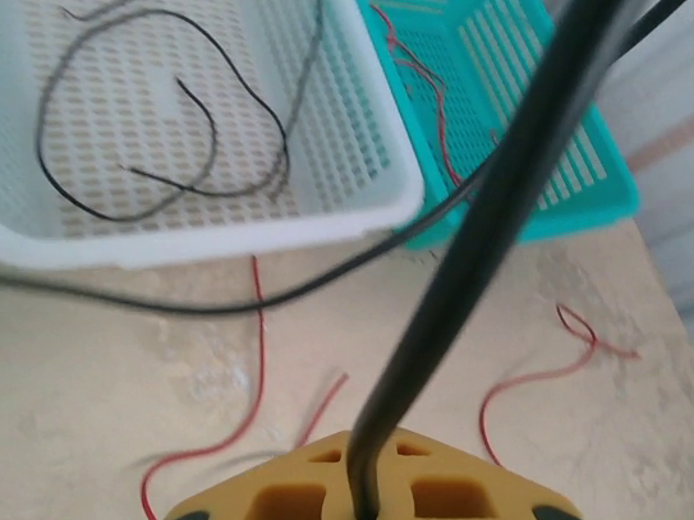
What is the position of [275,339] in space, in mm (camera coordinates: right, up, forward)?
(-53, -58, 369)

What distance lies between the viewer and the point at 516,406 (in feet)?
1.462

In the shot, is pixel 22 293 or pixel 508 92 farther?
pixel 508 92

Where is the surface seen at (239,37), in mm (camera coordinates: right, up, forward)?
(-97, 202, 457)

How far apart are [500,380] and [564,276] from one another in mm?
168

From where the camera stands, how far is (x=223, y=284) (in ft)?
1.202

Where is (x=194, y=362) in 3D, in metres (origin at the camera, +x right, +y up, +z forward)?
(-0.102, -0.069, 0.337)

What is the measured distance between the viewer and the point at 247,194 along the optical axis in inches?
15.62

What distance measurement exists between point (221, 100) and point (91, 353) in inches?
8.96

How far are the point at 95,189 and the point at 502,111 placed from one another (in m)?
0.441

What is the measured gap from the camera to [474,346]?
45.1 cm

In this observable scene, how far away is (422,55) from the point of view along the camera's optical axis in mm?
576

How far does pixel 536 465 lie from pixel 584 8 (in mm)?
467

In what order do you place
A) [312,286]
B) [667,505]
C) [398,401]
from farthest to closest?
1. [667,505]
2. [312,286]
3. [398,401]

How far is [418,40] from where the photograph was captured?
585 mm

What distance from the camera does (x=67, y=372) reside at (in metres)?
0.301

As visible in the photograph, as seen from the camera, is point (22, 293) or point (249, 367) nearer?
point (22, 293)

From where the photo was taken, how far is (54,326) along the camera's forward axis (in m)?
0.308

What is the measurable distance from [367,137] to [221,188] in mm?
119

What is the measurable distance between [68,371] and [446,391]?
28.1 centimetres

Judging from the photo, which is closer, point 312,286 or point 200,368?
point 200,368

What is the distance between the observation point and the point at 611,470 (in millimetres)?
467

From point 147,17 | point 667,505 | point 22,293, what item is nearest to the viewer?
point 22,293
